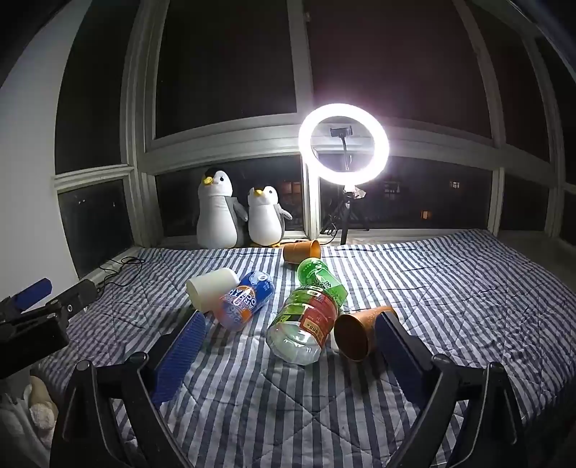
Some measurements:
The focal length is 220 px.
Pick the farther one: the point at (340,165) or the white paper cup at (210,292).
The point at (340,165)
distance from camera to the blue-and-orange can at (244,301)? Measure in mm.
358 mm
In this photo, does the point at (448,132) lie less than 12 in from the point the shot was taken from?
No
